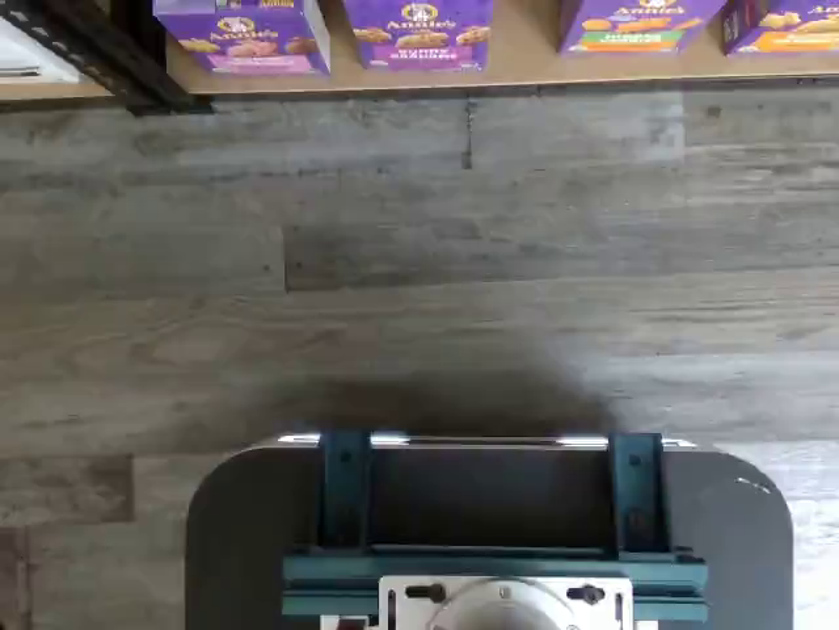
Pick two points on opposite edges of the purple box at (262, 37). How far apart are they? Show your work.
Real size ≈ 15.8 cm
Edge pixels: (176, 37), (328, 37)
Apparent size = 328 - 176 = 152 px
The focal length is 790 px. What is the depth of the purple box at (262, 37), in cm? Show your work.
Distance = focal length × real size / apparent size = 790 × 15.8 / 152 = 82.1 cm
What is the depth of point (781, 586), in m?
0.66
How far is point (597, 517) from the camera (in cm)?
64.9
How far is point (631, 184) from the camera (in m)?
0.98
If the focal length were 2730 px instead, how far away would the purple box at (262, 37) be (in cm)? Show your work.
Distance = focal length × real size / apparent size = 2730 × 15.8 / 152 = 283.8 cm
